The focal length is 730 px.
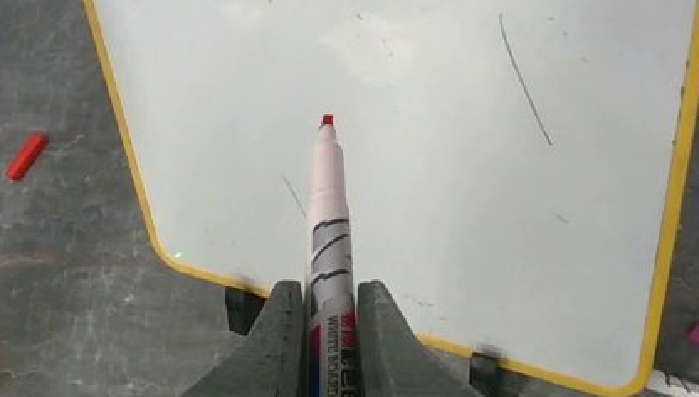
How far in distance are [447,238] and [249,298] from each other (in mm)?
141

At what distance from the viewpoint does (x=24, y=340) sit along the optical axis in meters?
0.52

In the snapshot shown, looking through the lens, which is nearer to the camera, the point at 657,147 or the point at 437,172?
the point at 657,147

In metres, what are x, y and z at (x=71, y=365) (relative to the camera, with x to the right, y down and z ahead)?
(-0.192, 0.116, 0.496)

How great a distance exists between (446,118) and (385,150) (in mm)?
37

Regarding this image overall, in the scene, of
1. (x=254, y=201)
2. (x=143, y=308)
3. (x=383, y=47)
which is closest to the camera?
(x=383, y=47)

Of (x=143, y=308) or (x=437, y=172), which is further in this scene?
(x=143, y=308)

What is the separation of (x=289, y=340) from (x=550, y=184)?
217 millimetres

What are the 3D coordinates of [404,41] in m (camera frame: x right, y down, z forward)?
(0.022, -0.065, 0.301)

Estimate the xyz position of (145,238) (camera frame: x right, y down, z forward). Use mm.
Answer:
(-143, 28, 505)

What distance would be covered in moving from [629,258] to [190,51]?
0.745ft

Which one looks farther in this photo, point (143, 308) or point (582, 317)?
point (143, 308)

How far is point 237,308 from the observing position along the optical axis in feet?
1.40

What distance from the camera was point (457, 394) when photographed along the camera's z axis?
8.6cm

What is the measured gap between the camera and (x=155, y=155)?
1.366 feet

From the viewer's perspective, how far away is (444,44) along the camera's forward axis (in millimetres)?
293

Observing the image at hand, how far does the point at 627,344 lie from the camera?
31.9cm

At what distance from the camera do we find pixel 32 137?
0.57 m

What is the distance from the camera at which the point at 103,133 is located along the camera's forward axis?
1.810ft

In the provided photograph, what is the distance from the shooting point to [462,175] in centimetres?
32.0

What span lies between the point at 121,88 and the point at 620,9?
0.27 metres

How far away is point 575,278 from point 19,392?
15.60 inches

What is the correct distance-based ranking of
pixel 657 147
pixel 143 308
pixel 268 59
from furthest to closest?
pixel 143 308, pixel 268 59, pixel 657 147
